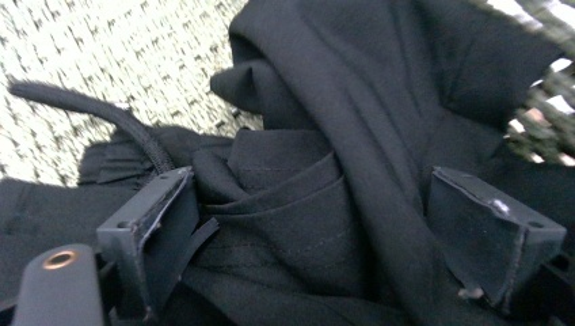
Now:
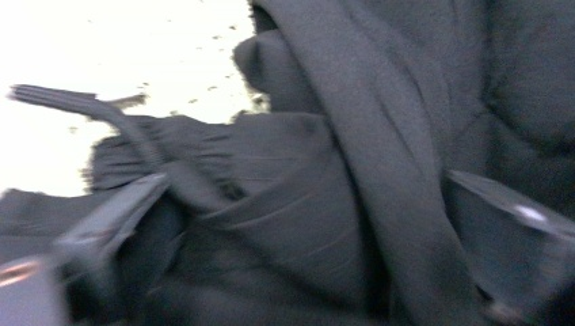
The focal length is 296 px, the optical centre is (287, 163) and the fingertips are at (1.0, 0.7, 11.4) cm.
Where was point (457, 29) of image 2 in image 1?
[408, 49]
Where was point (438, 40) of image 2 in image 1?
[395, 58]
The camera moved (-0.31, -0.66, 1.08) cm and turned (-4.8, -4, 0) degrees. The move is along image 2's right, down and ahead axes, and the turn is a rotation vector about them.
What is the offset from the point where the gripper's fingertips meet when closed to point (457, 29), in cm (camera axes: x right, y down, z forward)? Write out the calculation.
Match in image 1: (408, 49)
Lens distortion: small, but there's too little parallax to triangulate reliably
Estimated depth ≈ 11.7 cm
Right of the camera = (x − centre x) × depth / focal length = (457 − 287) × 11.7 / 296 = 6.7 cm
Down from the camera = (y − centre y) × depth / focal length = (29 − 163) × 11.7 / 296 = -5.3 cm
From the fingertips = (right, down, depth) − fingertips = (6.7, -5.3, 11.7) − (1.0, 0.7, 11.4) = (5.7, -6.0, 0.3) cm
Is that point where the fingertips would close? no
